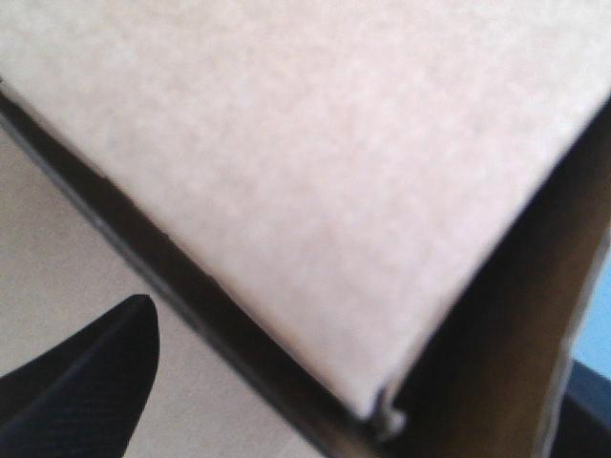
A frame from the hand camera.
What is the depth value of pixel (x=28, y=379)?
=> 7.9 centimetres
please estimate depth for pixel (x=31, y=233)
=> 27.1 centimetres
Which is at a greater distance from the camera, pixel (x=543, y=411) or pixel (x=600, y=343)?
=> pixel (x=600, y=343)
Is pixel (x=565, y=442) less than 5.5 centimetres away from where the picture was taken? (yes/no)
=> no
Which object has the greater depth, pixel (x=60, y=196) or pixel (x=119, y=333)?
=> pixel (x=60, y=196)
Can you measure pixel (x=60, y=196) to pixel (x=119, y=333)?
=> 20.5 centimetres
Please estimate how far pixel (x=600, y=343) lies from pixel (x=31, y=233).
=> 30.1 centimetres
